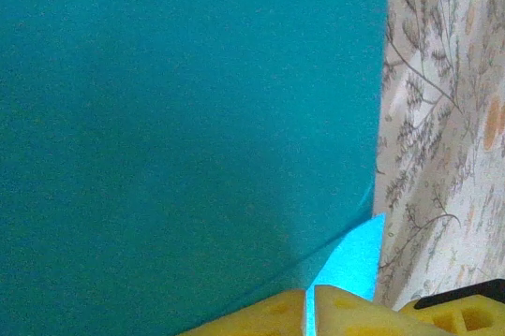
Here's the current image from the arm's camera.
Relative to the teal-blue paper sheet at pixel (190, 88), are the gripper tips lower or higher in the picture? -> Lower.
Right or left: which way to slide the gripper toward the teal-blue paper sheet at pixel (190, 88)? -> Left.
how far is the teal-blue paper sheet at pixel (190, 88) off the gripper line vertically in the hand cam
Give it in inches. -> 2.3 in up.
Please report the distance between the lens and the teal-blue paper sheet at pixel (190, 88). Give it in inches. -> 2.4 in.
